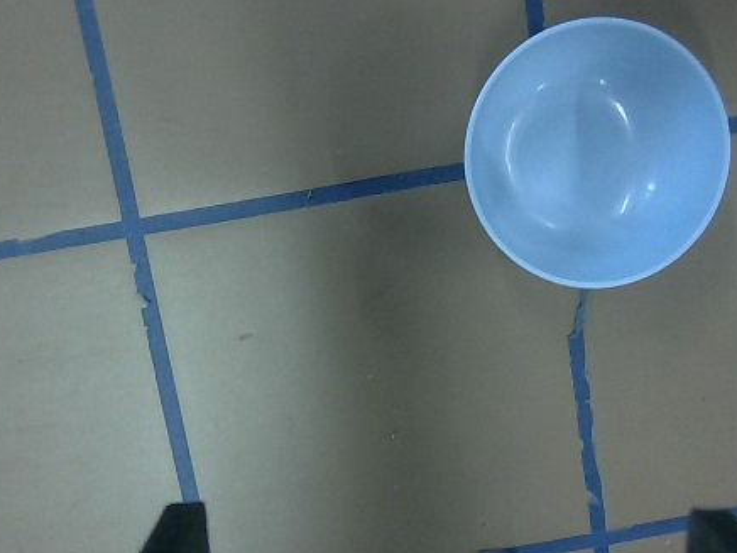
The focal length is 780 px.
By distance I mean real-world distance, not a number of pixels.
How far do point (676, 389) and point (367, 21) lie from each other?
28.5 cm

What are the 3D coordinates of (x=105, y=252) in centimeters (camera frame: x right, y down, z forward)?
(-14.9, -1.3, 44.3)

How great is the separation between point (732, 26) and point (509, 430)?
265mm

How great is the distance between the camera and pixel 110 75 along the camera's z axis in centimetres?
42.7

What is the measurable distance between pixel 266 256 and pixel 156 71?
0.387 ft

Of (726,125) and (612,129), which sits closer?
(726,125)

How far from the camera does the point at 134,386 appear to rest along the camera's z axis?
1.499 feet

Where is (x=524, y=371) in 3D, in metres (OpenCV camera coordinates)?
(0.093, 0.057, 0.470)

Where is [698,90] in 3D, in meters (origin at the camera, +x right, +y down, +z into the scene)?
(0.164, -0.093, 0.392)

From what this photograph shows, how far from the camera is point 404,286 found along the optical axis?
1.500ft

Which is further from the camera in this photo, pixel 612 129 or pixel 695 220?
pixel 612 129

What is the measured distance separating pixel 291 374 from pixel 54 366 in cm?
13.7

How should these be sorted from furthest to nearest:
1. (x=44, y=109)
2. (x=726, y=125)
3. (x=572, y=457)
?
(x=572, y=457)
(x=44, y=109)
(x=726, y=125)

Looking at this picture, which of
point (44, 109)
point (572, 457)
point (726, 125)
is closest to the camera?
point (726, 125)

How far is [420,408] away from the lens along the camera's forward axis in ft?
1.541

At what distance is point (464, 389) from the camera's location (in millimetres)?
470

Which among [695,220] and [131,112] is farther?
[131,112]

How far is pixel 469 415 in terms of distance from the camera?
0.472 m

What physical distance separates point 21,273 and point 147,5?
0.165 m

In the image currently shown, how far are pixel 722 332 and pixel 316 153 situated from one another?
265 millimetres

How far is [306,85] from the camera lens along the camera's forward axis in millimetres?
434

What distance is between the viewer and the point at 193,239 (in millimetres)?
445

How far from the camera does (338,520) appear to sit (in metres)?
0.479
